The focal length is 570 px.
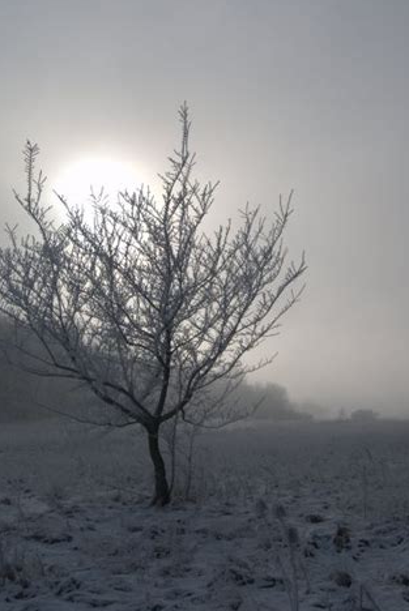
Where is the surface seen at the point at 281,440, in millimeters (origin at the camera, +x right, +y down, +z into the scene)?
(3683, 6375, 27746)

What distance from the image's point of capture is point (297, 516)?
416 inches

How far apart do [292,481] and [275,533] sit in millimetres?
4958

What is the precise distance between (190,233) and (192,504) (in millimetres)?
5378

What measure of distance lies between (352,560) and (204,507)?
3942mm

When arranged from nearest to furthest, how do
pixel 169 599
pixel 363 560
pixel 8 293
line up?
pixel 169 599, pixel 363 560, pixel 8 293

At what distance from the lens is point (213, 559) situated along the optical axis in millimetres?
8342

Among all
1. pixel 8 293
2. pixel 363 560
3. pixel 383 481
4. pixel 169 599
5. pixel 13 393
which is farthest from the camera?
pixel 13 393

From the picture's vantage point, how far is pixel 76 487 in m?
13.8

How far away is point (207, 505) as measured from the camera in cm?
1163

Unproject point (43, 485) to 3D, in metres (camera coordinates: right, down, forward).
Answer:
(-3.74, 4.16, 13.92)

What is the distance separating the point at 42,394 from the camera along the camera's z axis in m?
51.5

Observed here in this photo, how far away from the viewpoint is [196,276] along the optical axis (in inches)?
427

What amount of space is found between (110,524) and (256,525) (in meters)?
2.56

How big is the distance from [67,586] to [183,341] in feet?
15.6

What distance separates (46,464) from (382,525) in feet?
39.2

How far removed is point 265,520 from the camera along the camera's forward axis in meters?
10.1

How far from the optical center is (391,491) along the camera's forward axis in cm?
1199

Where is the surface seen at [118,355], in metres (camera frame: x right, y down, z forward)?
(-1.68, 0.97, 11.35)

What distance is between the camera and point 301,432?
1408 inches

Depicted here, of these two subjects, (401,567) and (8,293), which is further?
(8,293)

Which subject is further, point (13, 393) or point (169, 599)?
point (13, 393)

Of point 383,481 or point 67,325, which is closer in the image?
point 67,325
